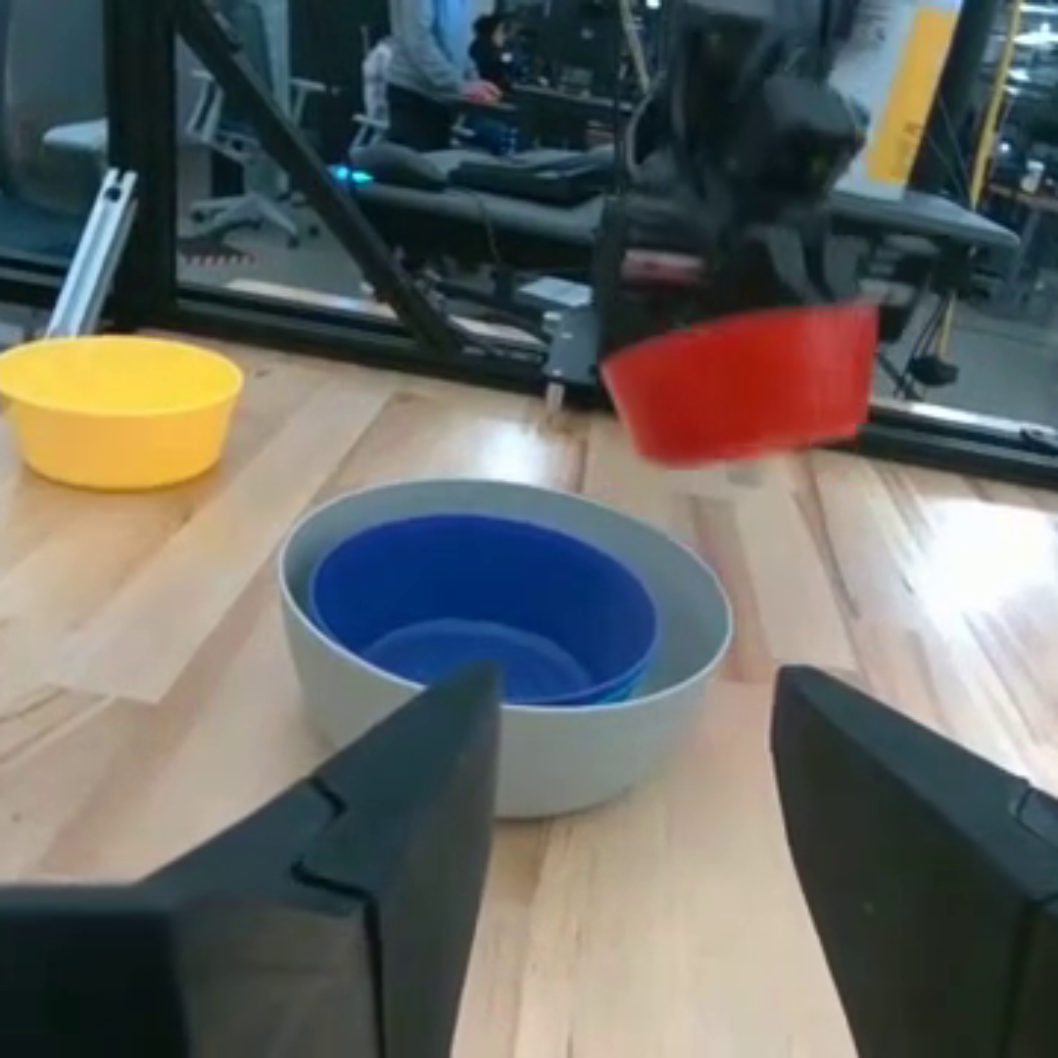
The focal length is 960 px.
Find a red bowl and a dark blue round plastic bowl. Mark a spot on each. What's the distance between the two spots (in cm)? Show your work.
Red bowl: pixel (739, 386), depth ≈ 35.3 cm
Dark blue round plastic bowl: pixel (445, 589), depth ≈ 38.0 cm
Difference across the image ≈ 13.6 cm
Depth difference = 38.0 - 35.3 = 2.7 cm
Distance = √(difference across the image² + depth difference²) = √(13.6² + 2.7²) = 13.9 cm
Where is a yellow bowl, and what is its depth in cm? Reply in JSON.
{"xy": [92, 386], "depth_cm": 51.8}
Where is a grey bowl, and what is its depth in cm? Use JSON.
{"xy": [583, 750], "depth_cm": 28.9}
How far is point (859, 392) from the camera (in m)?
0.368
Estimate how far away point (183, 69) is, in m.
0.649
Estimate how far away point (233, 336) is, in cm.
70.3
